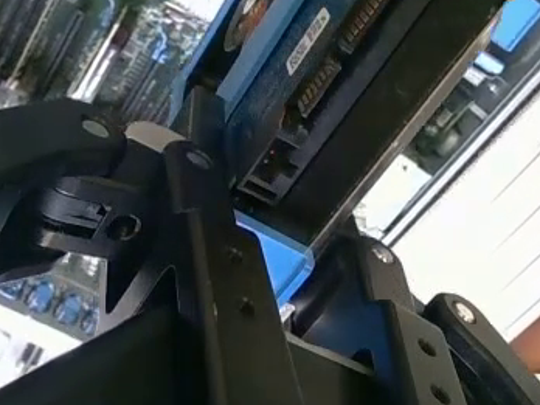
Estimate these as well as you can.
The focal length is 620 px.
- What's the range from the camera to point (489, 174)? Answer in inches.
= 20.7
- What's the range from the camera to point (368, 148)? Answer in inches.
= 4.7
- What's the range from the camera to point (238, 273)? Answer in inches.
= 3.4
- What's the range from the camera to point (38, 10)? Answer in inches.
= 16.0
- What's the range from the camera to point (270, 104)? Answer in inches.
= 5.0
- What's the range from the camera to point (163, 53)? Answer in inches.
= 17.0
